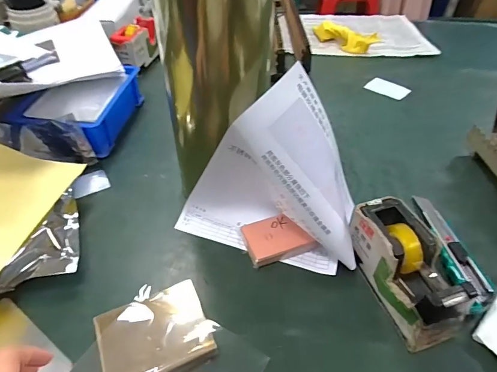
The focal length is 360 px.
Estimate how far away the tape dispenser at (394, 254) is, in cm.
38.5
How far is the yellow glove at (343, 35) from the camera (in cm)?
86.9
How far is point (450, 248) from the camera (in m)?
0.427
